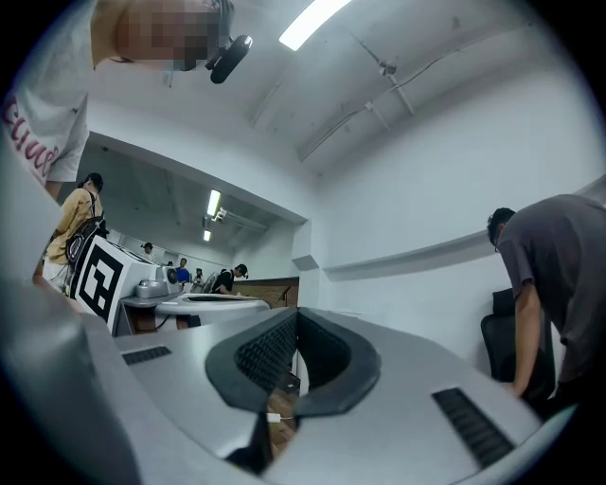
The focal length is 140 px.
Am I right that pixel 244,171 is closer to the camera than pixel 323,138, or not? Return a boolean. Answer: True
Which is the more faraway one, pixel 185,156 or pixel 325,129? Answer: Pixel 325,129.
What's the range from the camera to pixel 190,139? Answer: 1.15 metres.
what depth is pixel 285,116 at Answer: 1.65 metres.
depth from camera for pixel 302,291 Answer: 1.83 metres.
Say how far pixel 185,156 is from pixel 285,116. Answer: 1.43 metres.
